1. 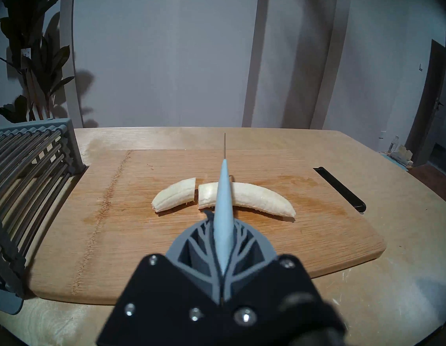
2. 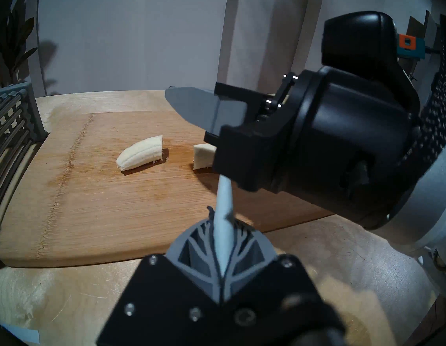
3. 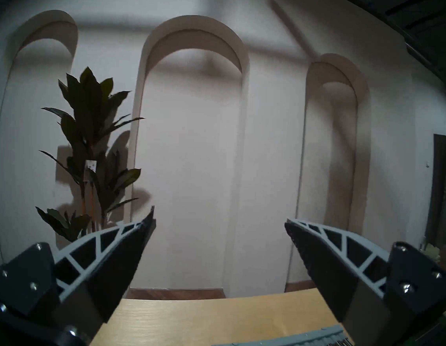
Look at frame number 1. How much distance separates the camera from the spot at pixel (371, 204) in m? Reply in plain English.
I'd estimate 0.291 meters.
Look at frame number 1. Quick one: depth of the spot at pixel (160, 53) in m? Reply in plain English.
I'd estimate 1.301 meters.
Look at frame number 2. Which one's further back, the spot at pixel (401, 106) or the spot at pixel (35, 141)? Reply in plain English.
The spot at pixel (35, 141) is the more distant one.
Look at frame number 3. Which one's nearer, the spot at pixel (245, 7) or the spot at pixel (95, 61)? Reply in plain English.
Looks like the spot at pixel (95, 61).
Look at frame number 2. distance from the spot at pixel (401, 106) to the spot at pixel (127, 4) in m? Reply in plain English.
Straight line: 1.610 meters.
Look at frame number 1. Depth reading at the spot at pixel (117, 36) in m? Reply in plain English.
Somewhere near 1.174 meters.
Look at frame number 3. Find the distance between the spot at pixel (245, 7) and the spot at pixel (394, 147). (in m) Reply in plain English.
That's roughly 1.986 meters.
